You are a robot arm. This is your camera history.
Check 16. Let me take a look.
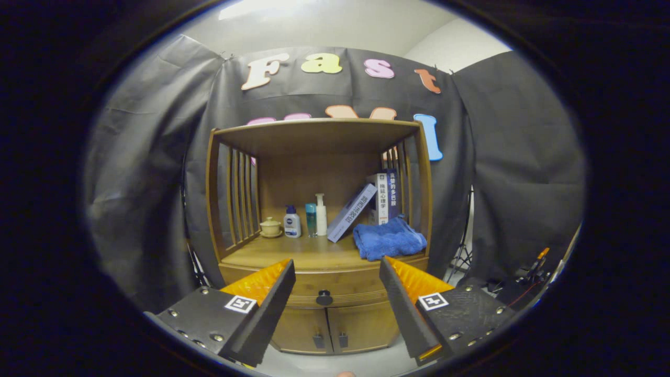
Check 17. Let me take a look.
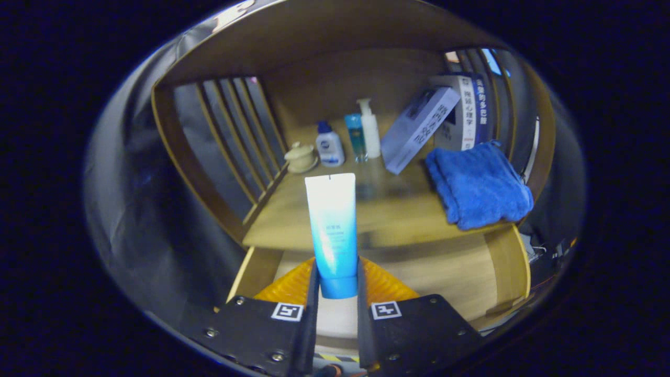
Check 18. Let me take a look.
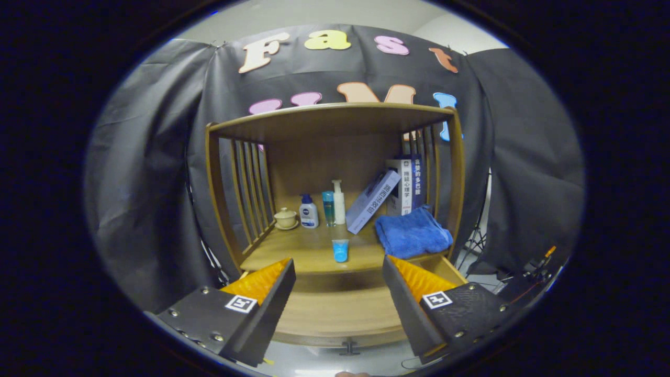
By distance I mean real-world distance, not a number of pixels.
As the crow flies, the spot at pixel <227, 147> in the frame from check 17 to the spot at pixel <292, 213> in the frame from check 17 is 19.6 cm.
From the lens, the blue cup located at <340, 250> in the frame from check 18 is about 38.7 cm away.
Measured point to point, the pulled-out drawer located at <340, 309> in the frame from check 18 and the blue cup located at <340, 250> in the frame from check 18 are 17.6 cm apart.
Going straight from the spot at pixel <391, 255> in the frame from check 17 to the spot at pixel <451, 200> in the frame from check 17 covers 17.7 cm.
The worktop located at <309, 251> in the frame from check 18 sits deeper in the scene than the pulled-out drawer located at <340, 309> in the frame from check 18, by 10.8 cm.
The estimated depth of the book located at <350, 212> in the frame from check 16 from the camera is 55.1 cm.
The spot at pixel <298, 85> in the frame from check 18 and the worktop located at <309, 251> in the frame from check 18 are 72.9 cm apart.
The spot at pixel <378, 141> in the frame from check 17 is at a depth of 42.1 cm.
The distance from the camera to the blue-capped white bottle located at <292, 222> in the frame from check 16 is 61.2 cm.
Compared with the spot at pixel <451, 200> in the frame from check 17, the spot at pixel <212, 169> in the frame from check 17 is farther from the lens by 28.2 cm.
